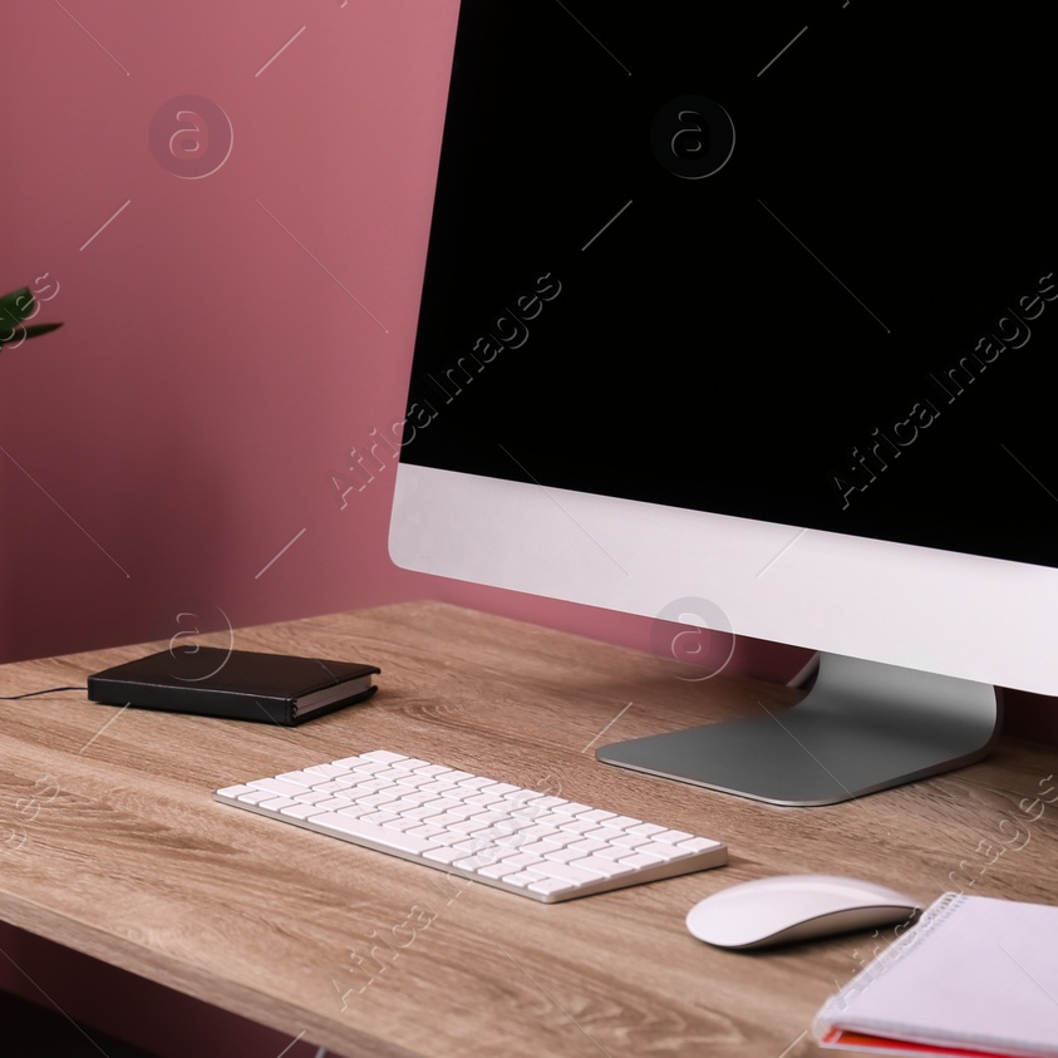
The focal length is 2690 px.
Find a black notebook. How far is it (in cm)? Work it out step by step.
Pixel: (234, 685)
Edge pixels: (87, 682), (377, 687)
Span in the image = √((377 - 87)² + (687 - 682)²) = 290 px
Physical span ≈ 17.2 cm
Depth = focal length × physical span / span in the image = 2690 × 17.2 / 290 = 159.5 cm
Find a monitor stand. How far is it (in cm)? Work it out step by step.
Pixel: (828, 739)
Edge pixels: (599, 759), (997, 712)
Span in the image = √((997 - 599)² + (759 - 712)²) = 401 px
Physical span ≈ 22.5 cm
Depth = focal length × physical span / span in the image = 2690 × 22.5 / 401 = 150.9 cm
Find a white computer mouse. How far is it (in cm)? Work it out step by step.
Pixel: (793, 910)
Edge pixels: (688, 920), (919, 903)
Span in the image = √((919 - 688)² + (920 - 903)²) = 232 px
Physical span ≈ 10.7 cm
Depth = focal length × physical span / span in the image = 2690 × 10.7 / 232 = 124.1 cm
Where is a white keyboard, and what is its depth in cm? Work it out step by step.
Pixel: (475, 827)
Edge pixels: (217, 792), (719, 864)
Span in the image = √((719 - 217)² + (864 - 792)²) = 507 px
Physical span ≈ 25.8 cm
Depth = focal length × physical span / span in the image = 2690 × 25.8 / 507 = 136.9 cm
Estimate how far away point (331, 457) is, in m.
2.050
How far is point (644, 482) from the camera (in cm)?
152.5
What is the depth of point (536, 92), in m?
1.597
